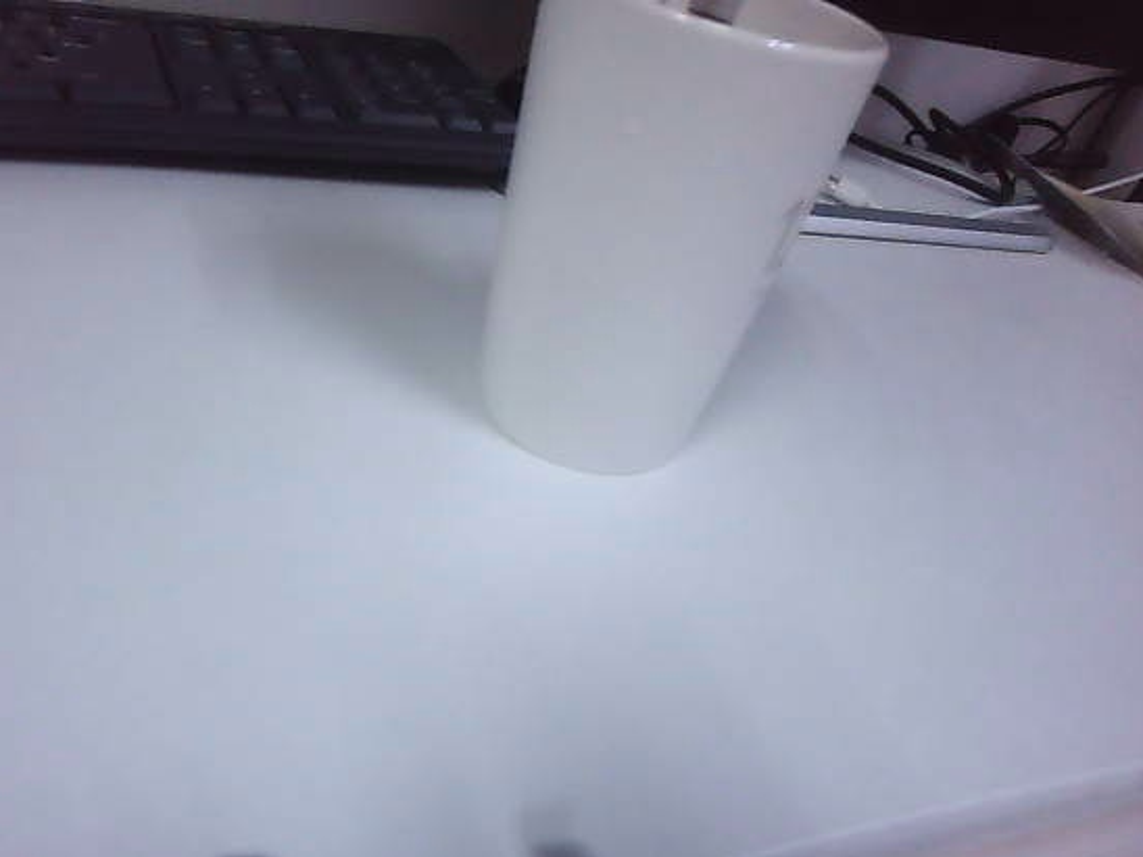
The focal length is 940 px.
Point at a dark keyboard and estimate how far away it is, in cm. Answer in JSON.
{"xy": [128, 82], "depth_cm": 35.6}
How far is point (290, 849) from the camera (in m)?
0.167
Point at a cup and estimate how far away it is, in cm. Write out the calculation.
Position in the image: (662, 228)
Edge pixels: (506, 201), (785, 250)
Apparent span = sqrt((785 - 506)^2 + (250 - 201)^2) = 283 px
Actual span ≈ 7.2 cm
Distance = focal length * actual span / apparent span = 940 * 7.2 / 283 = 23.9 cm
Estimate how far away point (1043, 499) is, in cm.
31.7
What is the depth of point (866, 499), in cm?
29.4
